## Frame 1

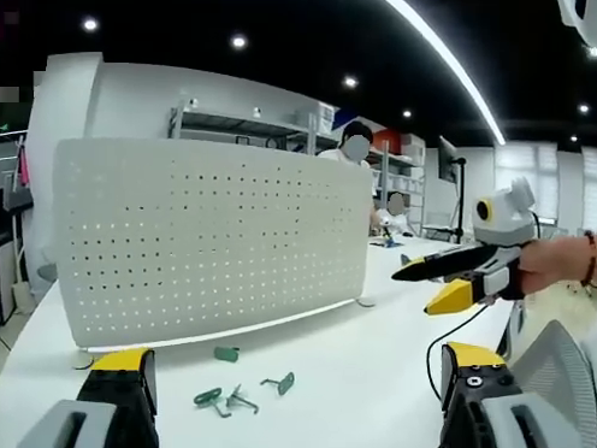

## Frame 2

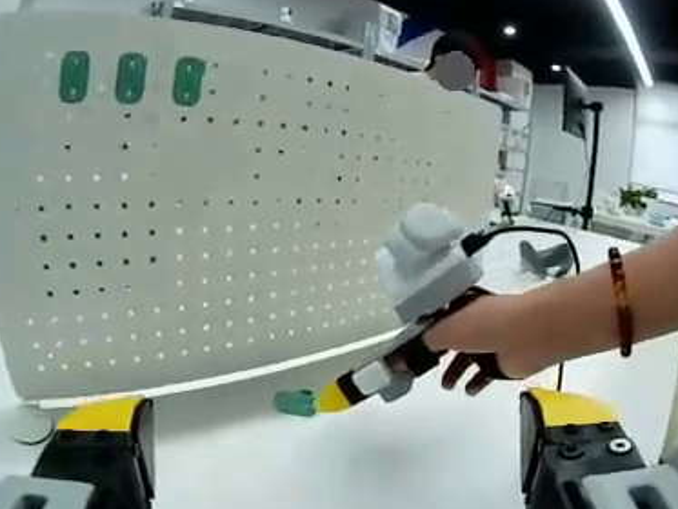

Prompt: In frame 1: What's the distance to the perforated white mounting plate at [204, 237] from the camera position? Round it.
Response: 17 inches

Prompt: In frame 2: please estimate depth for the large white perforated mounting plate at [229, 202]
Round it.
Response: 14 inches

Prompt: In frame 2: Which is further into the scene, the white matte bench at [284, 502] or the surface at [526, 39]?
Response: The surface at [526, 39]

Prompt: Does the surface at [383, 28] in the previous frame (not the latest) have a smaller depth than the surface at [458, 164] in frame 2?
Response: No

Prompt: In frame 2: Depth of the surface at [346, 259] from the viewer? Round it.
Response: 18 inches

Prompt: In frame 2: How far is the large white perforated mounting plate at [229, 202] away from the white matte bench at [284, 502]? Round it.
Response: 11 inches

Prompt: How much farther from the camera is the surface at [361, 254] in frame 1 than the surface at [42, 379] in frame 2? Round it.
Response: 16 inches

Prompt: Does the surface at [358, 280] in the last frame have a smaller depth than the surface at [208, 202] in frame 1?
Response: No

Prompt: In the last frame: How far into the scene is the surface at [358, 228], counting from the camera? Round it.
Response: 18 inches

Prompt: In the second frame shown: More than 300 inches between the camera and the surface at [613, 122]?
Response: No

